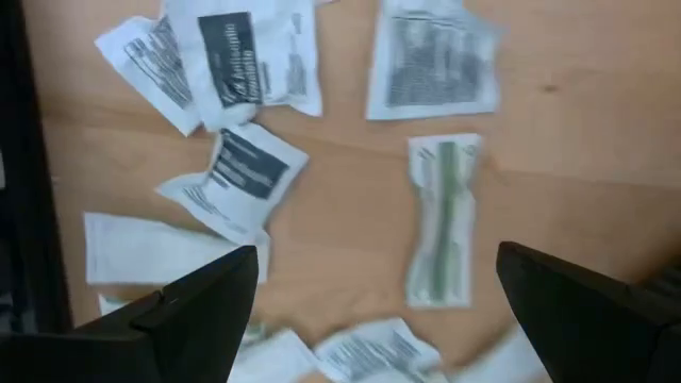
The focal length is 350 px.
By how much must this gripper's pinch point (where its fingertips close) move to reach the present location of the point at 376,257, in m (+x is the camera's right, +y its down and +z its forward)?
(0.006, 0.012, 0.058)

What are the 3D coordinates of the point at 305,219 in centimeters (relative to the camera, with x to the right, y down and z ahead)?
(-1.8, 1.2, 16.3)

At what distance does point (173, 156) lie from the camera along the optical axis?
15.6cm

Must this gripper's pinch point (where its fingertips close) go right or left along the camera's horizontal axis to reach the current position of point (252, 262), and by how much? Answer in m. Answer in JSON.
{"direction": "left", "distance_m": 0.037}

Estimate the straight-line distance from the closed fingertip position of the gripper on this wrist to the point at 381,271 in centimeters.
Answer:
6.4

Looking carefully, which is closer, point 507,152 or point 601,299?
point 601,299

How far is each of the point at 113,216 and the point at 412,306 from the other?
154 millimetres

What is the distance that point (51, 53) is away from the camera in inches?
5.66

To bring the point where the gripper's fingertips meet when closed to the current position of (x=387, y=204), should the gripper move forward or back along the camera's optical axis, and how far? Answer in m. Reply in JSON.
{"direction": "forward", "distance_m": 0.050}

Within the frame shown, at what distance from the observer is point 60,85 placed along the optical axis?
0.147 meters

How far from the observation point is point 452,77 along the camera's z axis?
0.453 feet

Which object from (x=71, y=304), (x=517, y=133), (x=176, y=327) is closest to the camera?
(x=176, y=327)

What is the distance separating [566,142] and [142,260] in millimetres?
204

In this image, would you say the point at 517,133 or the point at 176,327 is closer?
the point at 176,327

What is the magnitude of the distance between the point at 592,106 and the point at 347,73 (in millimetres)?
103

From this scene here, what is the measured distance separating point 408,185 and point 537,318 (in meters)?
0.081

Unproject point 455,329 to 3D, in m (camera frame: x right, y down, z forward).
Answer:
(0.059, 0.070, 0.179)

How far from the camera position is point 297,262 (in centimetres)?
17.0

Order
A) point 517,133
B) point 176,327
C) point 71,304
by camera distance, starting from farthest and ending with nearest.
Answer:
1. point 71,304
2. point 517,133
3. point 176,327

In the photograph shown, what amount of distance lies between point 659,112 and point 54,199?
27.4 cm

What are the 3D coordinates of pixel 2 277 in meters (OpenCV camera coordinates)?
(-0.145, 0.035, 0.146)

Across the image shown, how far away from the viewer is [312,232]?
0.165 metres

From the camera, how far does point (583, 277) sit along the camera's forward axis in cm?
7.6

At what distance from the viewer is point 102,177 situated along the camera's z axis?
0.524 feet

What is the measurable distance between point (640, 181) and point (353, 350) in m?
0.158

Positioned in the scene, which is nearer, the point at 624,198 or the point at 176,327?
the point at 176,327

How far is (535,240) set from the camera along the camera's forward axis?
0.162 m
